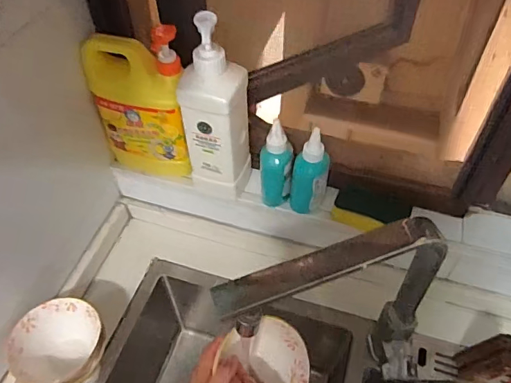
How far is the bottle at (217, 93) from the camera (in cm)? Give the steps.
Endpoints: (210, 10), (215, 193)
Physical size ≈ 26.3 cm
Size in pixels = √((215 − 210)² + (193 − 10)²) = 183 px
Focal length ≈ 440 px
Depth = focal length × physical size / size in pixels = 440 × 26.3 / 183 = 63.2 cm
